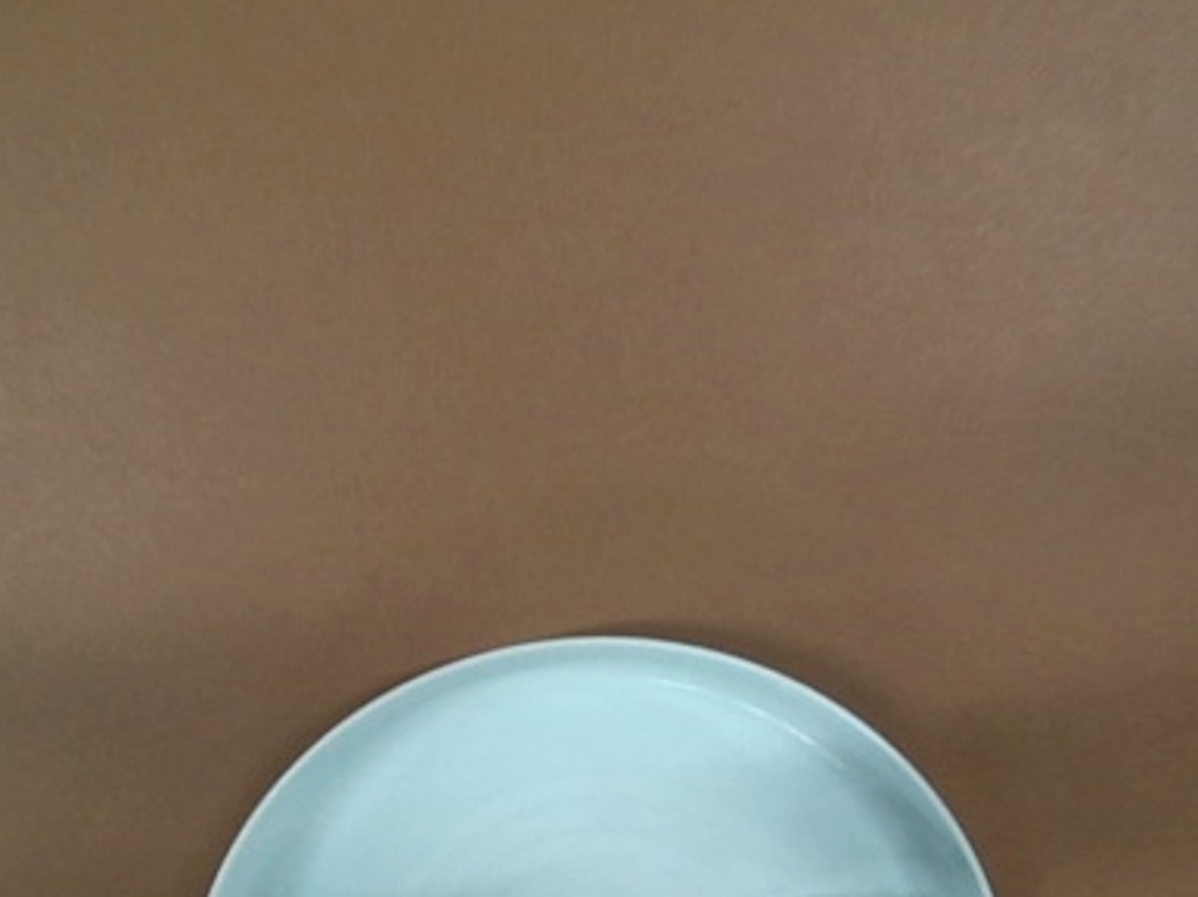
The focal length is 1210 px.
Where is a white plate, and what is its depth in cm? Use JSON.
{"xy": [553, 830], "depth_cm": 27.9}
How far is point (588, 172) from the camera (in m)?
0.26
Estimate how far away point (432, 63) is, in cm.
25.6
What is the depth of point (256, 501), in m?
0.27
